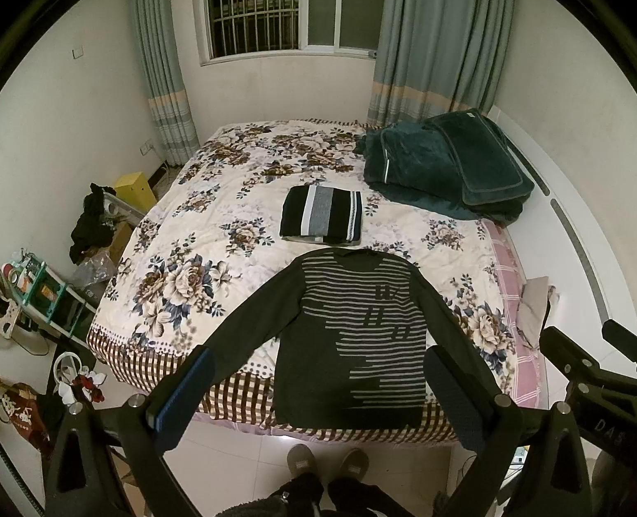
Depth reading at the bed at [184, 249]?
About 83 cm.
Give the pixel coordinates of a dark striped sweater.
[349, 335]
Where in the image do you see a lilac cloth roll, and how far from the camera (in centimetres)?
Not in frame.
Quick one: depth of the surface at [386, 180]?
About 99 cm.
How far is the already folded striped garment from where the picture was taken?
About 83 cm.
